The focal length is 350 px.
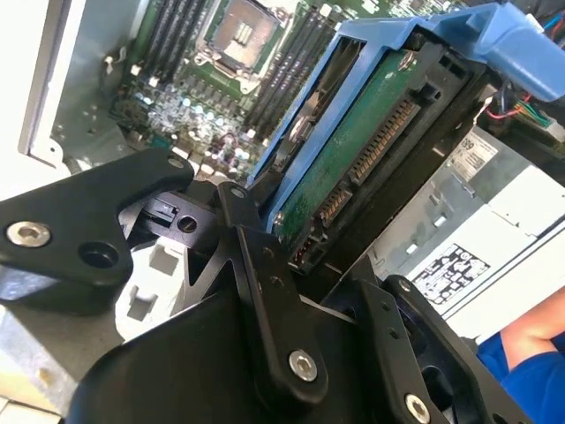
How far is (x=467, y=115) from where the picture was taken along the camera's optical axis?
88 mm

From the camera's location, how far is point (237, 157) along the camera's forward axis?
0.42 metres

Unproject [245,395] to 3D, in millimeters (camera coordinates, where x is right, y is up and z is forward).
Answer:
(-7, -32, 61)

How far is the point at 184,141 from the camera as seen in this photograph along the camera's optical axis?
41.1 centimetres

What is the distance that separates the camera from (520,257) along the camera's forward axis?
0.31 metres

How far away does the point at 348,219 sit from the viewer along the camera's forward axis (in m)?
0.10

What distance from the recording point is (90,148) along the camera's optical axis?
30.6cm

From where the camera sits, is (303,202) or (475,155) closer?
(303,202)

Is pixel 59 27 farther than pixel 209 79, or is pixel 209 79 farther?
pixel 209 79

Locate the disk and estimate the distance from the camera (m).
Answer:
[371, 141], 0.095 m

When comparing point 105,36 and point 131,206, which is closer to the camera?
point 131,206

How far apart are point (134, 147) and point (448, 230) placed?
33.6 cm

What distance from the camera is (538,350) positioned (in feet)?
2.42

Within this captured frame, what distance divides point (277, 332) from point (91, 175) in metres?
0.06

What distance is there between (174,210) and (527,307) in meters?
0.68

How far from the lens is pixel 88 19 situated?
0.784 ft

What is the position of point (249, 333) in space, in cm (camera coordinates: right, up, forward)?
(-0.7, -2.4, 7.0)
